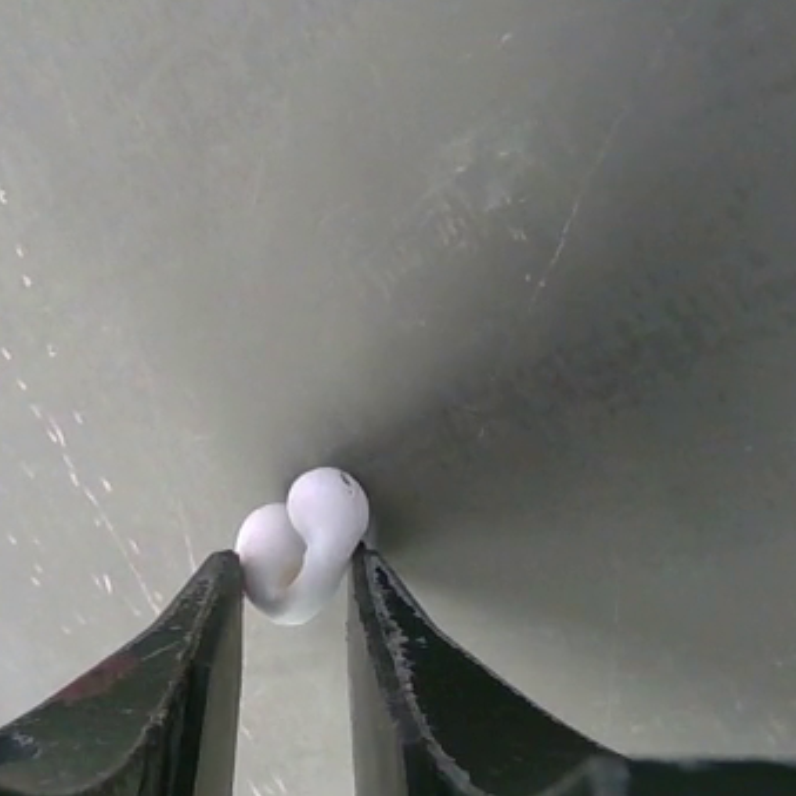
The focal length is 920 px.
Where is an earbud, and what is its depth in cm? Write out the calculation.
Position in the image: (292, 545)
Endpoints: (256, 605), (344, 473)
Apparent size = sqrt((344 - 256)^2 + (605 - 473)^2) = 159 px
Actual size ≈ 2.6 cm
Depth = focal length * actual size / apparent size = 920 * 2.6 / 159 = 15.0 cm
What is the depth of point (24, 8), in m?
0.140
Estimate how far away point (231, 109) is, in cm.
12.5
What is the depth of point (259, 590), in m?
0.148
